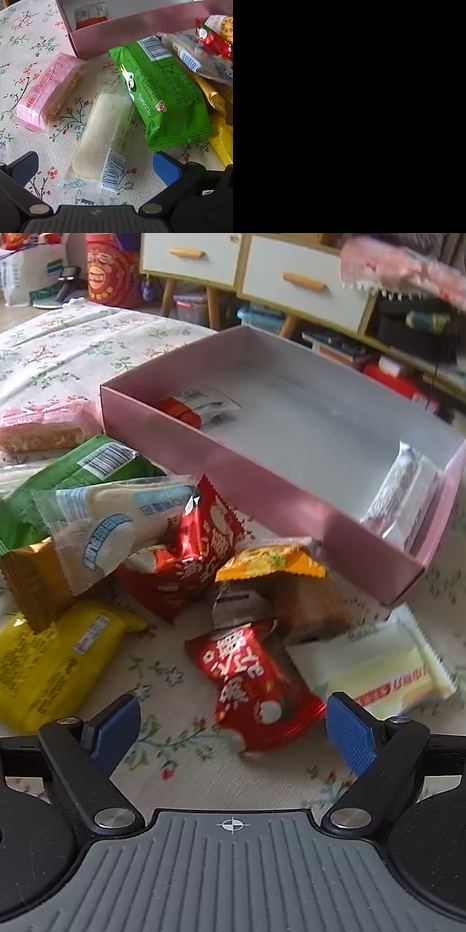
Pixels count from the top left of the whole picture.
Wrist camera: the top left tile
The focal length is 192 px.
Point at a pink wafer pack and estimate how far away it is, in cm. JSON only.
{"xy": [48, 91], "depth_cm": 18.0}
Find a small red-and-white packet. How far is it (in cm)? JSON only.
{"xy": [91, 16], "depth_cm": 24.2}
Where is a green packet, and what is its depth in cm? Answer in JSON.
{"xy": [159, 93], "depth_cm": 13.5}
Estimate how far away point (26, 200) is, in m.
0.06
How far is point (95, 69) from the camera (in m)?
0.21
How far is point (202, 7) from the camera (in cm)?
19.3
